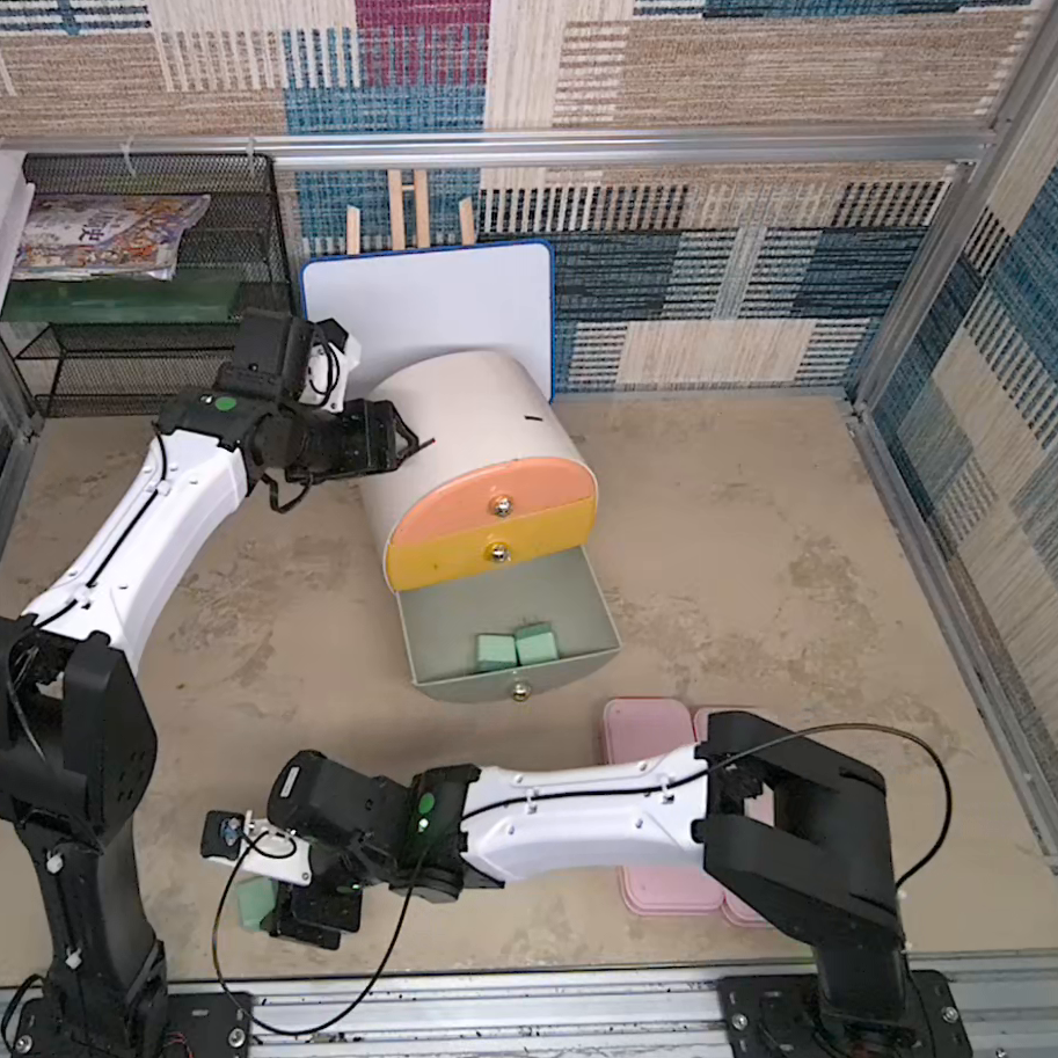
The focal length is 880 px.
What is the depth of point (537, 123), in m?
0.96
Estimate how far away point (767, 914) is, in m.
0.48
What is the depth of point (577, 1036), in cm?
76.5
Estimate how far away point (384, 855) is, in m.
0.63
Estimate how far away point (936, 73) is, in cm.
92.4
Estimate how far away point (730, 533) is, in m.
1.10
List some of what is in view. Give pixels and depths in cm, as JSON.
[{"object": "blue framed whiteboard", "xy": [497, 299], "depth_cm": 106.9}, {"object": "black wire shelf", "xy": [138, 278], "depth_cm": 82.9}, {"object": "colourful snack bag", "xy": [117, 235], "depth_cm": 85.5}]
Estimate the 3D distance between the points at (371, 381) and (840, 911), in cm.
64.8
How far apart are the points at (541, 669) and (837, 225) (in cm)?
65.8
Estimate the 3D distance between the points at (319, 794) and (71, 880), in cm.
16.7
